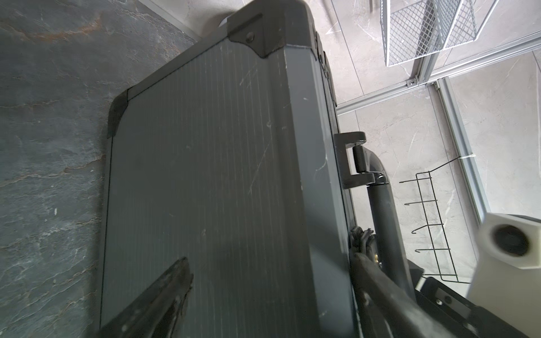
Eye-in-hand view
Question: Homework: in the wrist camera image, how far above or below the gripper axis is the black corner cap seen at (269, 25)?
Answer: That's 105 mm up, gripper frame.

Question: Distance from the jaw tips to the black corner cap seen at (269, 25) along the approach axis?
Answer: Around 68 mm forward.

